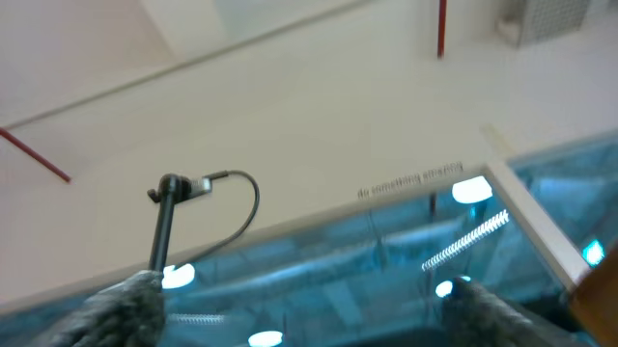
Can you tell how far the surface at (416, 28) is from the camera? Close to 144.0 centimeters.
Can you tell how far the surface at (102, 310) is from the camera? Close to 7.0 centimeters.
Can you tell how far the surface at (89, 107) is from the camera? Close to 160.3 centimeters.
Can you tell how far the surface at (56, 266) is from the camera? Close to 137.4 centimeters.
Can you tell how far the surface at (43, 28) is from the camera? Close to 117.9 centimeters.
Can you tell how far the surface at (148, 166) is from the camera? Close to 152.5 centimeters.
